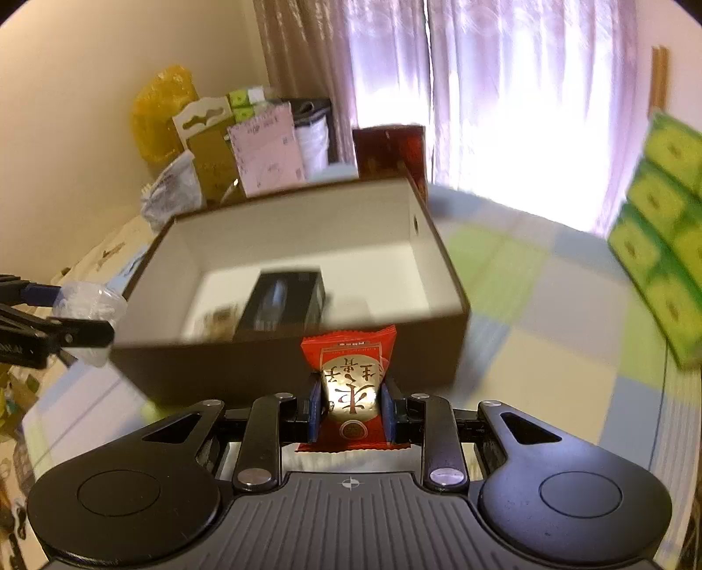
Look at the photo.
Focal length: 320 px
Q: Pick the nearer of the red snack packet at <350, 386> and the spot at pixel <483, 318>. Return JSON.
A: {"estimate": "red snack packet at <350, 386>"}
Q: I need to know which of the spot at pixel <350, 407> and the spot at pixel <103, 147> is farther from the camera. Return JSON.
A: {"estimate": "spot at pixel <103, 147>"}
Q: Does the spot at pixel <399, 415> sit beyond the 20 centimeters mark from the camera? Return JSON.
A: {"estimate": false}
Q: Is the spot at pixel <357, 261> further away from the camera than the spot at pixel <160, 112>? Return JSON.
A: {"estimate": false}
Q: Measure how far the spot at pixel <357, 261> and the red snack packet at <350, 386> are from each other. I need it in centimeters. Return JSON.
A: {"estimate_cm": 35}
